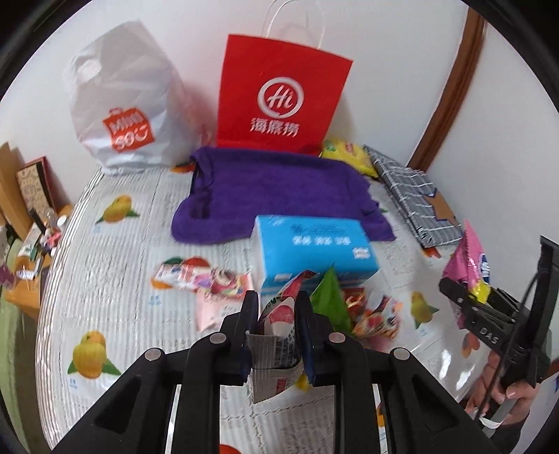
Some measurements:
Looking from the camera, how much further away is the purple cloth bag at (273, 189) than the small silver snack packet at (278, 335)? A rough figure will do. About 30 cm.
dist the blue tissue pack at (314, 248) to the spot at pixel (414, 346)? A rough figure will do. About 22 cm.
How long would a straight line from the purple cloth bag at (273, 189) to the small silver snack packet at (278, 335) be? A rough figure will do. About 33 cm.
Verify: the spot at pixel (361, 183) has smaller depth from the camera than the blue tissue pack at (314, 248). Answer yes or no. No.
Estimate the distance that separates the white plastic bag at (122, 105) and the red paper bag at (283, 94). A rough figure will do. About 28 cm.
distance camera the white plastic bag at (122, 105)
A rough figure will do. About 22 cm.
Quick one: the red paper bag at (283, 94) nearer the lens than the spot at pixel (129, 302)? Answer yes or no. No.
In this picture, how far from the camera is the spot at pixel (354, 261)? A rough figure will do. About 25 cm.
